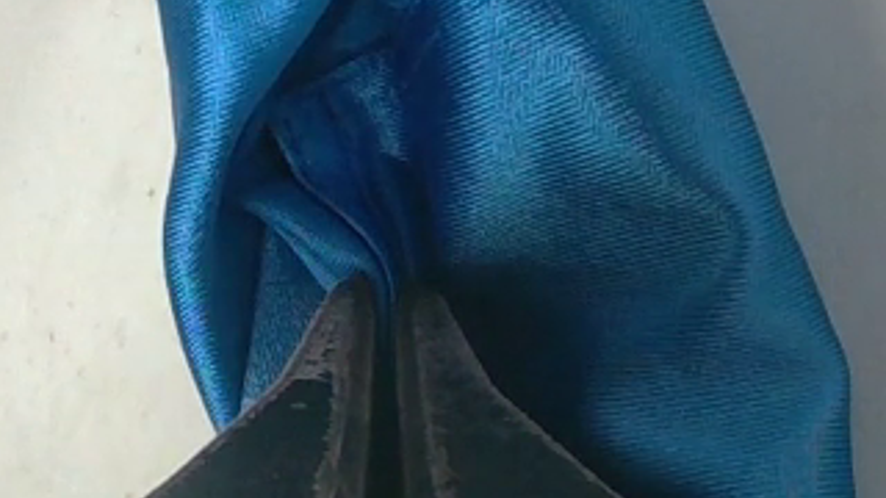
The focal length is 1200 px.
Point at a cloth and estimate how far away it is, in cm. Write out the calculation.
Position in the image: (463, 128)
Edges: (176, 170), (756, 135)
Size in the image = sqrt((756 - 176)^2 + (170 - 135)^2) = 581 px
True size: about 6.4 cm
Depth = focal length * true size / size in the image = 1200 * 6.4 / 581 = 13.2 cm
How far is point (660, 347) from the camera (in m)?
0.116
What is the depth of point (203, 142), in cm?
13.5
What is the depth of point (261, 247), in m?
0.143
